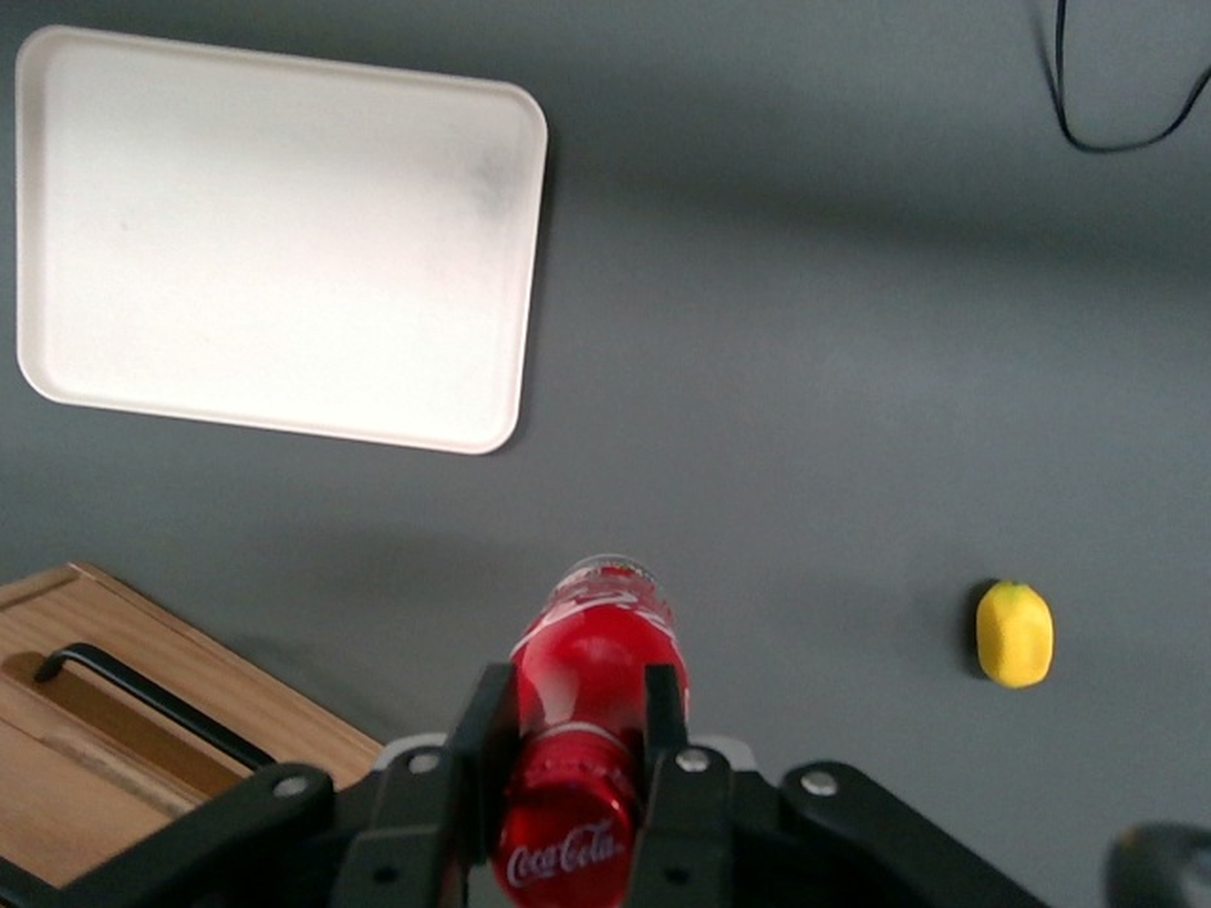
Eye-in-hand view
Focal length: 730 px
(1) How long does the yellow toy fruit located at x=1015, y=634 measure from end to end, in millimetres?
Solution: I'd put the yellow toy fruit located at x=1015, y=634 at 80 mm.
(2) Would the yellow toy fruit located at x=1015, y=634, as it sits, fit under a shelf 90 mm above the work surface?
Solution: yes
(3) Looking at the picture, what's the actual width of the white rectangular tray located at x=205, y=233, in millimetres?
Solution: I'd say 271 mm.
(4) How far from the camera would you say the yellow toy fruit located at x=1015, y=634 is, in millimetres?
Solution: Roughly 535 mm from the viewpoint.
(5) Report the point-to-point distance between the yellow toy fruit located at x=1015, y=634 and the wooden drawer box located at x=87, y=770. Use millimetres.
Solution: Somewhere around 614 mm.
